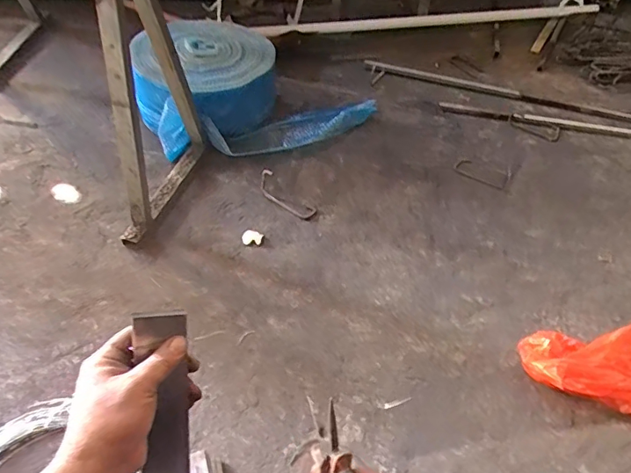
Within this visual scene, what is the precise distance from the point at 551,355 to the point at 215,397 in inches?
28.41

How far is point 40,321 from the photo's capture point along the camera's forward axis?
1.160 m

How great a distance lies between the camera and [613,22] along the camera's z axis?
7.060 ft

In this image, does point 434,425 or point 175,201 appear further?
point 175,201

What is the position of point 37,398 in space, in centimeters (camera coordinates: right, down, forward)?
(-58.6, 34.2, 103.8)

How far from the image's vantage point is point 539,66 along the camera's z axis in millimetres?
1897

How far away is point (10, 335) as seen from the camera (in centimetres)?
112.7

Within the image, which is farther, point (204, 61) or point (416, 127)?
point (416, 127)

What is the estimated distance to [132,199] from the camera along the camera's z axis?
1.225 meters

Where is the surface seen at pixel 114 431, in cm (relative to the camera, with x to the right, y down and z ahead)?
(-16.7, 16.2, 41.1)

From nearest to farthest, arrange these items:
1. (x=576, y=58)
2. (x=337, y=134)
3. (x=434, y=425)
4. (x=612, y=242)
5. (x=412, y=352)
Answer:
(x=434, y=425), (x=412, y=352), (x=612, y=242), (x=337, y=134), (x=576, y=58)

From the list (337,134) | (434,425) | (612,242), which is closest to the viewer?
(434,425)

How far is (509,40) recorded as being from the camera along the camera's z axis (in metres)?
1.981

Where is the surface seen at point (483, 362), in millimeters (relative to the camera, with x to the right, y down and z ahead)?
(377, 282, 1103)

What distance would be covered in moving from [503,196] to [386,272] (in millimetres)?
467

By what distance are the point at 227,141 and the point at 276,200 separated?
23.4 cm

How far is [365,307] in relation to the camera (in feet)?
3.865

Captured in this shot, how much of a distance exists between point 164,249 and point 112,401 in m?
0.881

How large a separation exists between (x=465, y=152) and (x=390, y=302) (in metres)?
0.628

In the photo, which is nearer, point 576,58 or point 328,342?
point 328,342

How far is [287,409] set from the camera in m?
1.042

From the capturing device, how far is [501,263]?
4.237ft

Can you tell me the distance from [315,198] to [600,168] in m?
0.908
